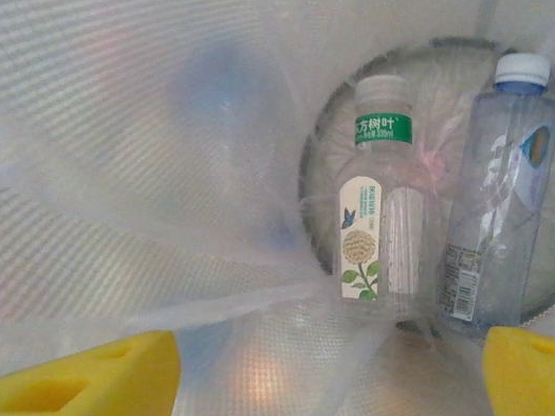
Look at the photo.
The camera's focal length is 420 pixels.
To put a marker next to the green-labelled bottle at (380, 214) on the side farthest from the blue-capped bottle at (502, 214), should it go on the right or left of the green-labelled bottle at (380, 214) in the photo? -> left
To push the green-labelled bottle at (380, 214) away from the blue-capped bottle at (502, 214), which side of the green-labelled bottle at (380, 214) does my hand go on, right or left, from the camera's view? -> right
